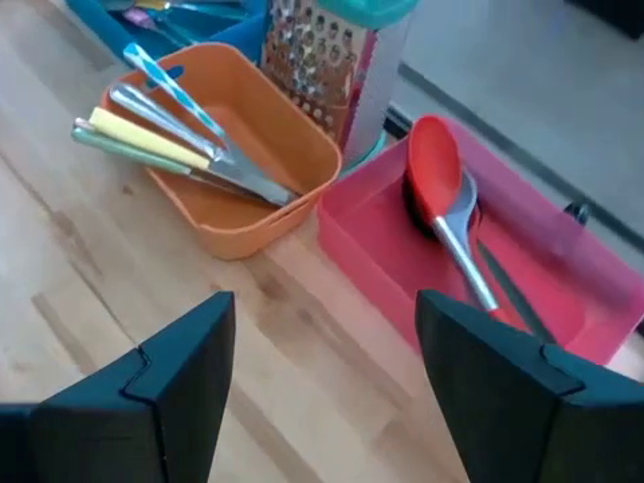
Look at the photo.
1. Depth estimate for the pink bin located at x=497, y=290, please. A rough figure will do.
364 mm
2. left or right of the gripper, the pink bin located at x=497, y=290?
Right
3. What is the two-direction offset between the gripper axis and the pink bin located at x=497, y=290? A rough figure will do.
Right: 159 mm, down: 112 mm
